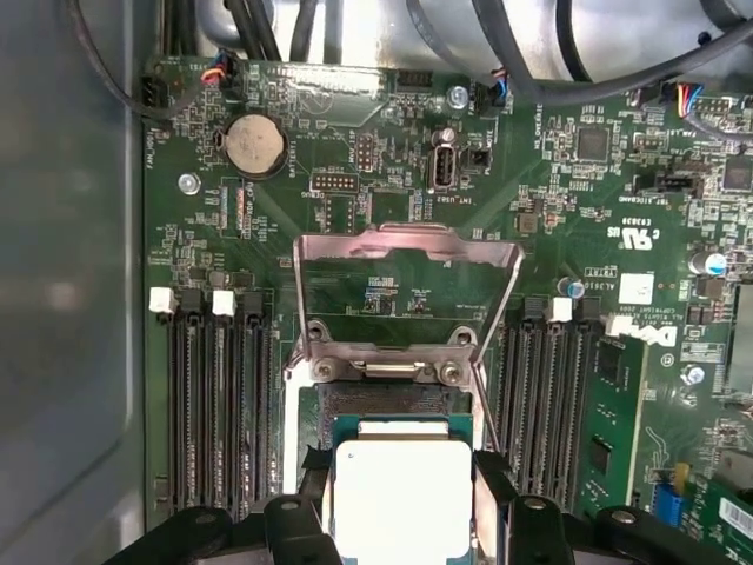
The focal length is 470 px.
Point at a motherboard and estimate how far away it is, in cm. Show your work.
Position in the image: (624, 206)
Edges: (147, 295), (739, 290)
Size in pixels = √((739 − 147)² + (295 − 290)²) = 592 px
Actual size ≈ 22.2 cm
Distance from the camera = focal length × actual size ÷ size in pixels = 470 × 22.2 ÷ 592 = 17.6 cm
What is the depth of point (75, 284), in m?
0.135
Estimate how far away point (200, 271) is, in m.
0.172
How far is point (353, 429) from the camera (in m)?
0.151
